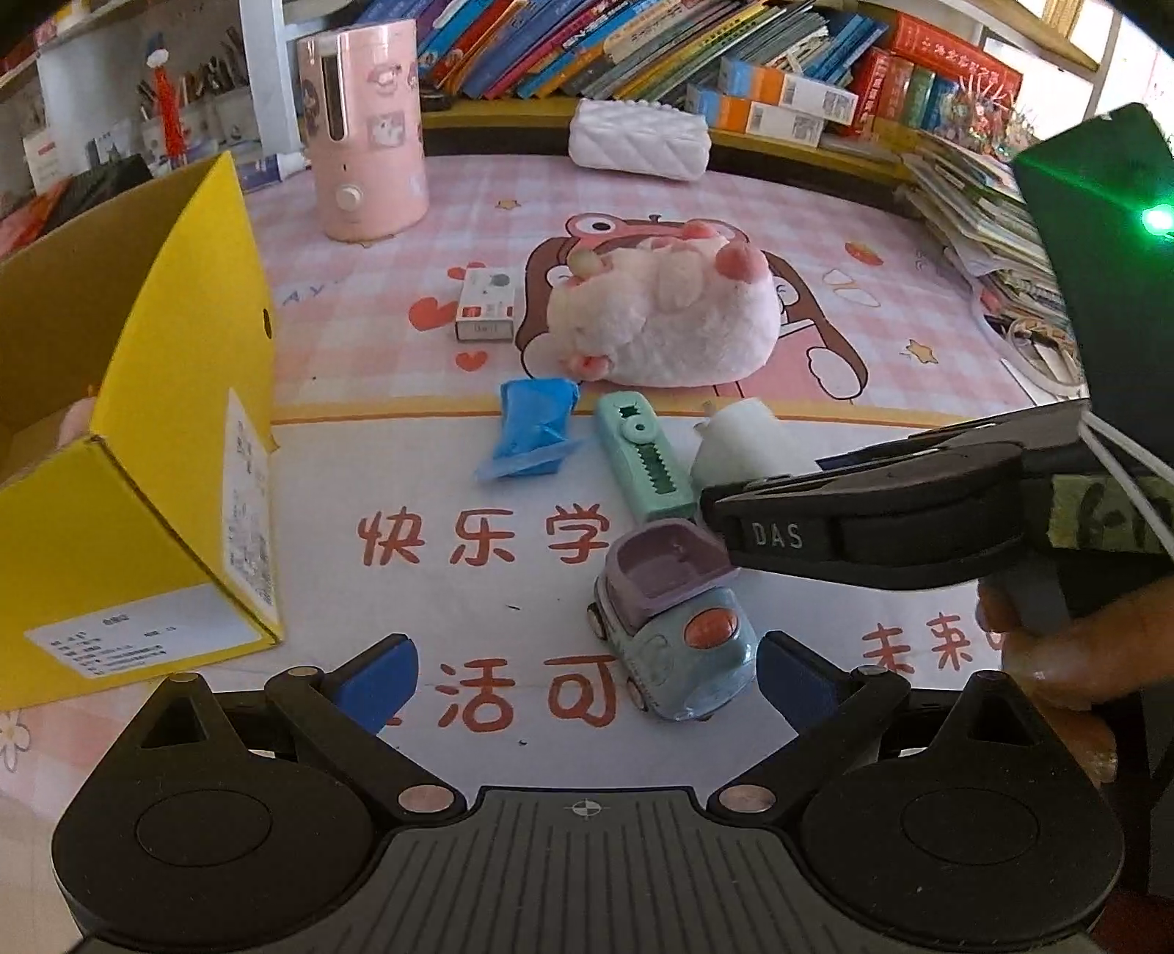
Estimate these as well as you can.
Question: Can you tell how far the blue toy car is from the camera?
Answer: Roughly 15.0 cm.

Question: Find the distance between the yellow cardboard box at (136,568) and the camera.
Answer: 11.3 cm or so.

Question: How far does the pink humidifier lie from the point of view of this shot?
Answer: Maybe 24.5 cm.

